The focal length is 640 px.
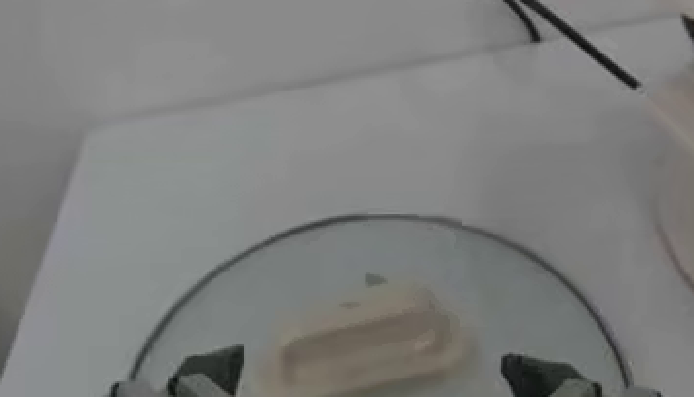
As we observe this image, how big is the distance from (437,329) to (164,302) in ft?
0.64

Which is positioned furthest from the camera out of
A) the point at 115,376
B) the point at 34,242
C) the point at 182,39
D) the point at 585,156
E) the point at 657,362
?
the point at 34,242

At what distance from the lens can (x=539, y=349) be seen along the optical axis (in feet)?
1.16

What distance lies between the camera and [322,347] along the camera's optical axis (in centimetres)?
31.8

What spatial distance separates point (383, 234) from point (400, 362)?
0.13 metres

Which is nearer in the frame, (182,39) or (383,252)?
(383,252)

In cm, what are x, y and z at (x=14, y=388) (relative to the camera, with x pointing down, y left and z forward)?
(11.6, 20.4, 38.6)

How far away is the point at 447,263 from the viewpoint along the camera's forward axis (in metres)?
0.41

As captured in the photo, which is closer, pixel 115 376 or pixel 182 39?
pixel 115 376

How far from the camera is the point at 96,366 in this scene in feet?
1.28

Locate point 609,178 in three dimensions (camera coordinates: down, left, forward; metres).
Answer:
(-0.015, -0.189, 0.464)

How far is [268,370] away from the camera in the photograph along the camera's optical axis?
325 millimetres

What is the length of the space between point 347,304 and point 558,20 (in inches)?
11.57

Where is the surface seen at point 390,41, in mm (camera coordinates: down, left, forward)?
(-149, -42, 616)

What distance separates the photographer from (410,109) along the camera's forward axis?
1.857 ft

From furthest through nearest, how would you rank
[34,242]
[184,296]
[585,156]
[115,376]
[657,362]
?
[34,242]
[585,156]
[184,296]
[115,376]
[657,362]

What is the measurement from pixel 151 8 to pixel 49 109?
0.14 metres

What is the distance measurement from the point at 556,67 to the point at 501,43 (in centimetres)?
6.5

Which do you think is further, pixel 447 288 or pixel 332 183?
pixel 332 183

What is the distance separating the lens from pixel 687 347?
0.35 metres

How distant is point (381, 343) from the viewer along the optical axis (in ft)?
1.06

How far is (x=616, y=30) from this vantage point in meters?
0.64

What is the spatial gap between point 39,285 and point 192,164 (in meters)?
0.15
